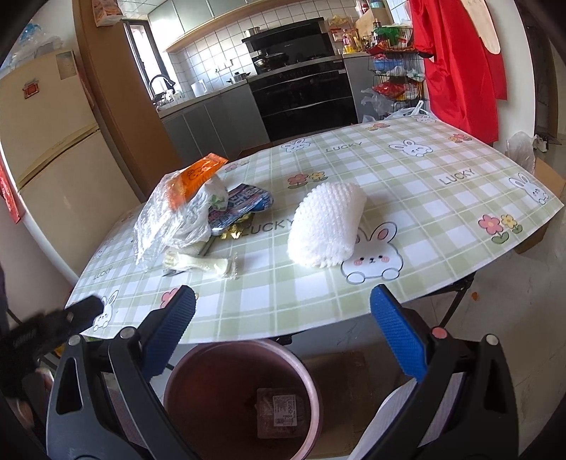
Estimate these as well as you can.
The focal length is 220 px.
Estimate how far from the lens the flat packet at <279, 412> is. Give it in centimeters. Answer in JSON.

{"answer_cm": 35.3}

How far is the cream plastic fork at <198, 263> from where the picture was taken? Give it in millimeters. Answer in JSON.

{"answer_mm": 288}

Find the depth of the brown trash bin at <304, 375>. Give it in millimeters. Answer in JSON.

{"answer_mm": 246}

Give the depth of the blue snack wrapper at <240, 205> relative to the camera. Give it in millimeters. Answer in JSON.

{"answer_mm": 341}

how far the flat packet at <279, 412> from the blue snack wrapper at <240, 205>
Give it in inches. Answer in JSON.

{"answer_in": 17.7}

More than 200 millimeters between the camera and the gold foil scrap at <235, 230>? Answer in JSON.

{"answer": true}

